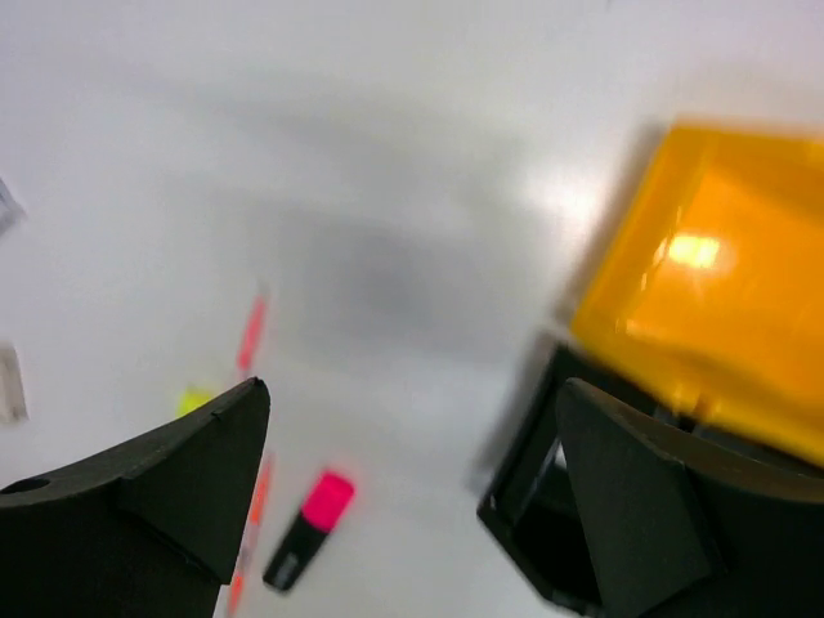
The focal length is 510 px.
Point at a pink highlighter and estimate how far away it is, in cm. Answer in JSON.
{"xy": [309, 527], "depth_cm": 34.2}
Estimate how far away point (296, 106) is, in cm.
29.0
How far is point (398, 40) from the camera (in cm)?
27.5
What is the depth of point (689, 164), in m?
0.234
